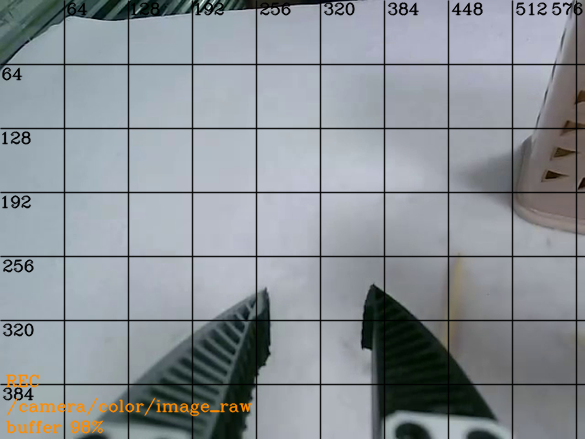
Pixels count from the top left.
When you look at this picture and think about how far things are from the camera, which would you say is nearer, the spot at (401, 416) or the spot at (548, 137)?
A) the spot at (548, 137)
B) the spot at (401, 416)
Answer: B
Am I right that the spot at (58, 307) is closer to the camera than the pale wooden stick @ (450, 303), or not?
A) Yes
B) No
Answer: B
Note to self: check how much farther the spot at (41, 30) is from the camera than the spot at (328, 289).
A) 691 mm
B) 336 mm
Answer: B
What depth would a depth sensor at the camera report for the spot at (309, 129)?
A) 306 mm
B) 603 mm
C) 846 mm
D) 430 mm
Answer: A
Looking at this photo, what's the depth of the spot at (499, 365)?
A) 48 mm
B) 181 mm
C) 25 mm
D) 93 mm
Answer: B
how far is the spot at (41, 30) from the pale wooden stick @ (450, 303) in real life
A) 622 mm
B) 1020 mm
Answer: A
